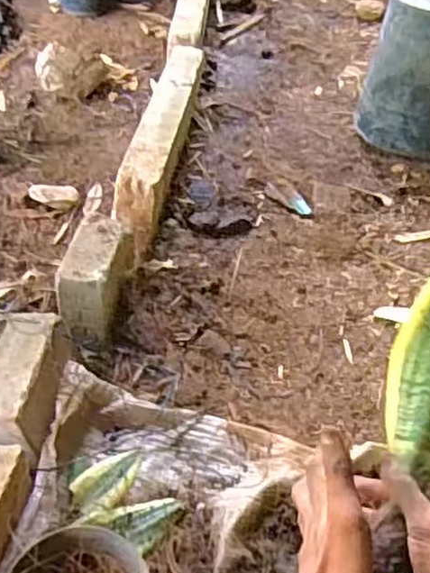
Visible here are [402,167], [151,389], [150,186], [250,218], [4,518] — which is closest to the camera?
[4,518]

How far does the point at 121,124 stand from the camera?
159.8 centimetres

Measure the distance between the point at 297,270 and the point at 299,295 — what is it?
0.070m

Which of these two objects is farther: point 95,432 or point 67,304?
point 67,304

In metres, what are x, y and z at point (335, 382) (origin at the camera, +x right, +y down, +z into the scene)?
(0.192, 0.152, 1.066)

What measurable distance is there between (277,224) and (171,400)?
1.630ft

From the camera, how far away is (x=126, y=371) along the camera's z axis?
1.032m

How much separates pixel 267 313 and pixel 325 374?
0.506 ft

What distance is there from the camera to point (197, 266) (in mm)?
1230

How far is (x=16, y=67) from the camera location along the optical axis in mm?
1749

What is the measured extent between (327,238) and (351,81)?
0.681 m

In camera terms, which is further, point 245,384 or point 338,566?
point 245,384

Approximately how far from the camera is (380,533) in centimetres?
47.3

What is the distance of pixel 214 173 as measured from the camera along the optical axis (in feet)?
4.785

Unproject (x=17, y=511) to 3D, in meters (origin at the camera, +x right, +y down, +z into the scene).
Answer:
(-0.228, 0.260, 0.769)

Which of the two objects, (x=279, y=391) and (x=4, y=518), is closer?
(x=4, y=518)

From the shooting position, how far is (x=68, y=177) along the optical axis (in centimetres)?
142.5

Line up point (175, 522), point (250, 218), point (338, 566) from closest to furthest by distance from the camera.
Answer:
1. point (338, 566)
2. point (175, 522)
3. point (250, 218)

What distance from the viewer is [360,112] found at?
64.51 inches

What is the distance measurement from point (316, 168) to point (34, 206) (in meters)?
0.622

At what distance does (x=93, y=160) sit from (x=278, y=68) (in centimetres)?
67.6

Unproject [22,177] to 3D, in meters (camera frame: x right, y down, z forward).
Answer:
(-0.410, -0.232, 1.402)

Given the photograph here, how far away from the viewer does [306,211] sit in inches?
54.39
